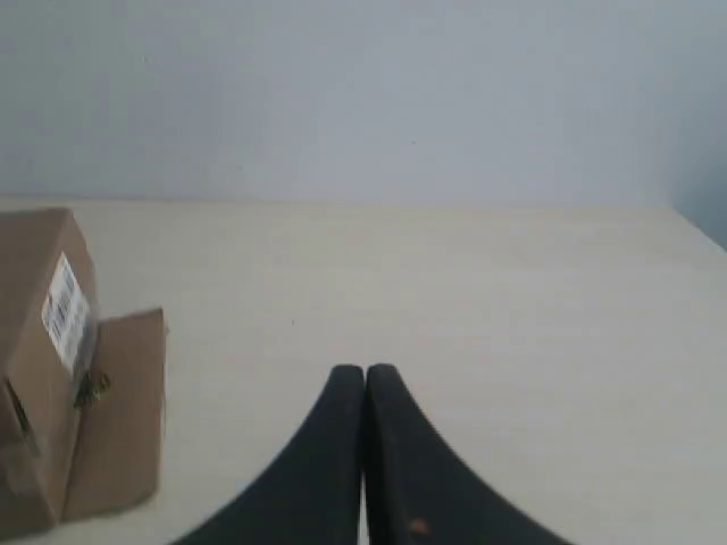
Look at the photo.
Check: the point at x=245, y=305 nearer than 120 cm to camera? Answer: Yep
Check: the white barcode label seen at x=65, y=309 nearer than 70 cm to camera? Answer: Yep
Check: the box seen at x=47, y=341 nearer than 47 cm to camera? Answer: Yep
Check: the point at x=52, y=233 nearer than 90 cm to camera? Answer: Yep
Check: the point at x=89, y=131 nearer than 90 cm to camera? Answer: Yep
Check: the point at x=484, y=500 nearer than 10 cm to camera? Answer: Yep
Quick sanity check: the point at x=208, y=471 more than 90 cm out from the camera? Answer: Nope
Quick one: depth of the point at x=98, y=228? Answer: 60.8 cm
